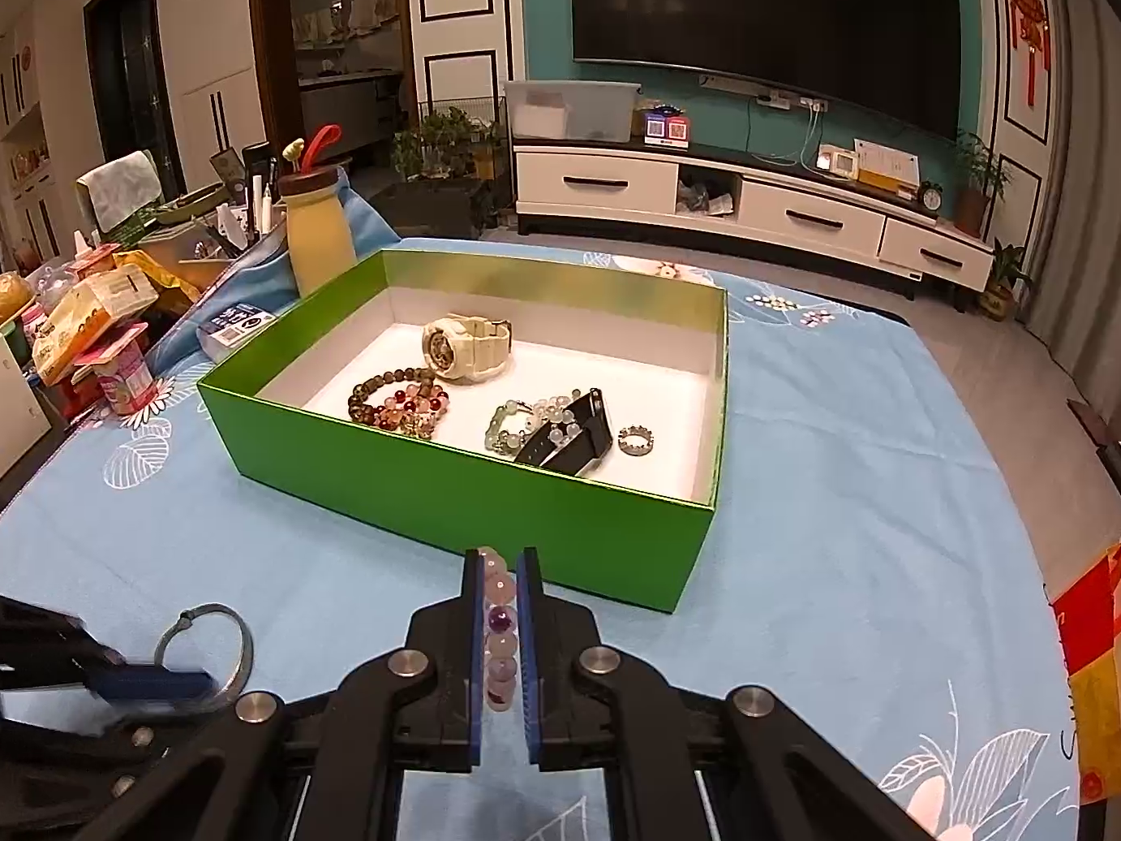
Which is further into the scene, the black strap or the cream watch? the cream watch
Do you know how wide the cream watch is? 0.065 m
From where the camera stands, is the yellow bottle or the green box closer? the green box
